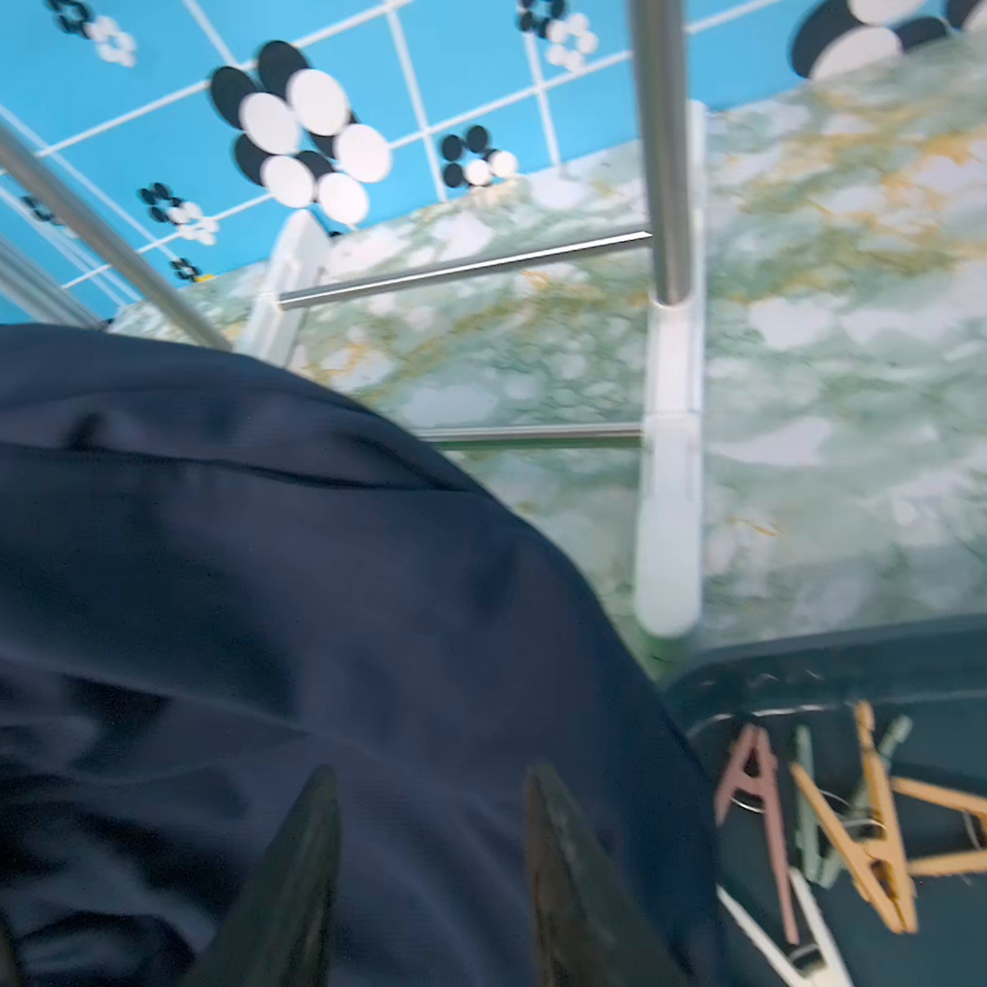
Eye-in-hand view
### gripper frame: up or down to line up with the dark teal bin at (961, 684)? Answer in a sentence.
Shift down.

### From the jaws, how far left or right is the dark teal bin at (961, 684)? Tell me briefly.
Approximately 23.9 cm right.

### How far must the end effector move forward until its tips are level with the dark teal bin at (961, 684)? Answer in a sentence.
I'd say 11.9 cm.

